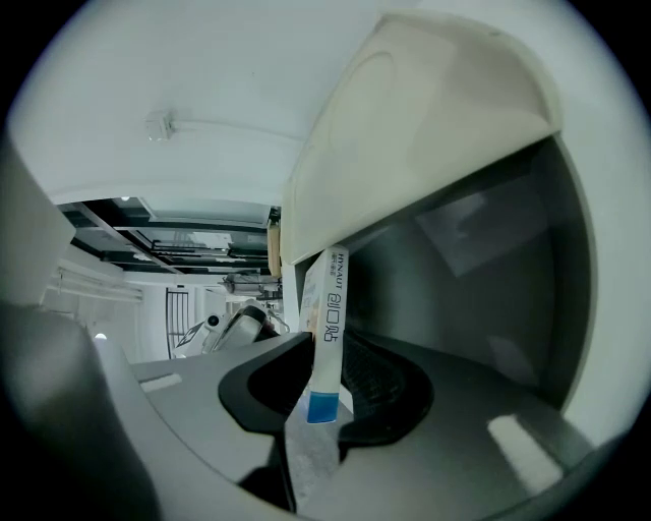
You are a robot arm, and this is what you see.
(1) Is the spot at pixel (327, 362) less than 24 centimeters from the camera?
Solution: yes
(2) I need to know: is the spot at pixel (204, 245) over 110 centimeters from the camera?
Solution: yes
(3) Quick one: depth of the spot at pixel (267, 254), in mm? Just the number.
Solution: 2169
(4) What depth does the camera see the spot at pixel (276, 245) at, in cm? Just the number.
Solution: 72.5
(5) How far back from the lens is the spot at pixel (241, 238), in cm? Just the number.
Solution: 174.7
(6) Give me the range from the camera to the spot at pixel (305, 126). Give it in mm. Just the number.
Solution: 391
